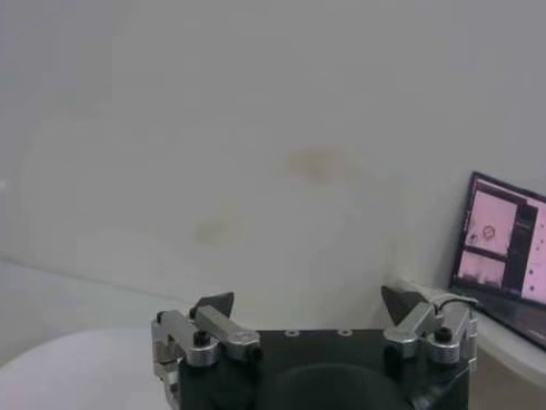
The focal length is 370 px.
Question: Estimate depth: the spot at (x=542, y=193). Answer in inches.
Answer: Maybe 31.1 in.

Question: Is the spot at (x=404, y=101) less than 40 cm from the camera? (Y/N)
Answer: N

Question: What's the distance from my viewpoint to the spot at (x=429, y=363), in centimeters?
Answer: I'd estimate 14.7 cm.

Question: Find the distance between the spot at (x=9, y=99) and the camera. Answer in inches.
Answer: Close to 24.8 in.

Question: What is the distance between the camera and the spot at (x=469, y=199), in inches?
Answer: I'd estimate 29.5 in.

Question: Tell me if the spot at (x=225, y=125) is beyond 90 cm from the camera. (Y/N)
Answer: N

